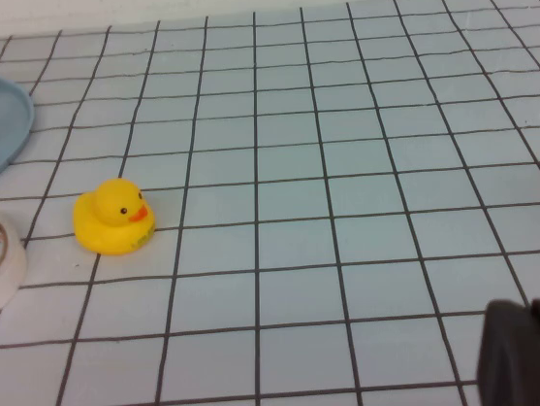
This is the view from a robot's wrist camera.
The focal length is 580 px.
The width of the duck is 1.7 inches.
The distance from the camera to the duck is 12.5 inches.
